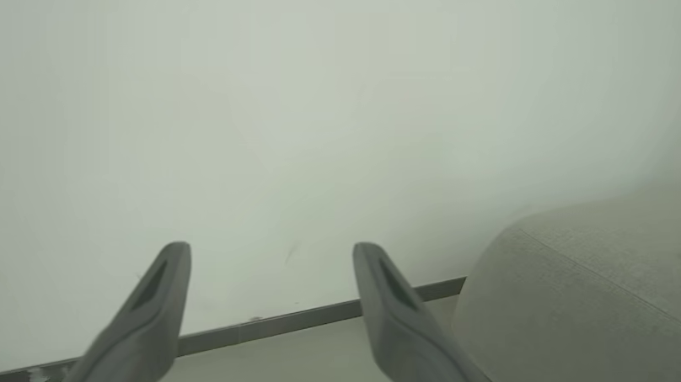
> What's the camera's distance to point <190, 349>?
~72.6 centimeters
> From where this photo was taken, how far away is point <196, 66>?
~55.8 centimeters
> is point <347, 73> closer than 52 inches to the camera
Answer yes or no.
yes
